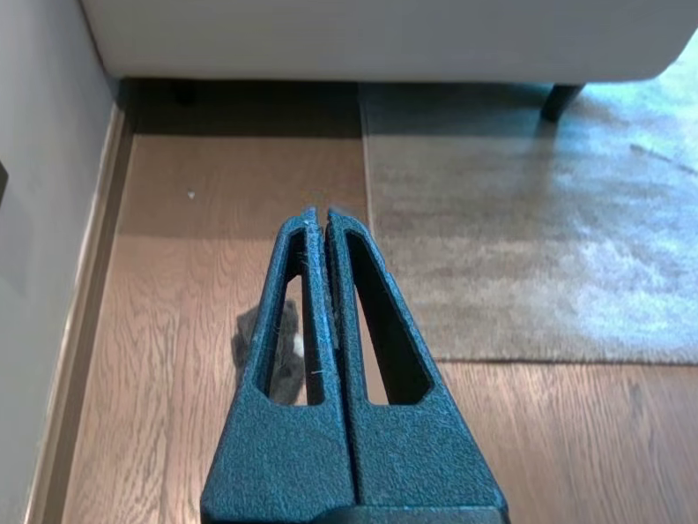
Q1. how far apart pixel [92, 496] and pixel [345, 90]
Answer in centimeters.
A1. 77.1 centimeters

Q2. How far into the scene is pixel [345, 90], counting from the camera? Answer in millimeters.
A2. 1055 millimeters

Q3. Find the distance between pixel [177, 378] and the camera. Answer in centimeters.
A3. 75.7 centimeters

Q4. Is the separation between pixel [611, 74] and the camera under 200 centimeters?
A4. yep

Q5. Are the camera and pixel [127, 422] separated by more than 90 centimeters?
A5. nope

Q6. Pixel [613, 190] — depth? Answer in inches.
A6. 39.5 inches

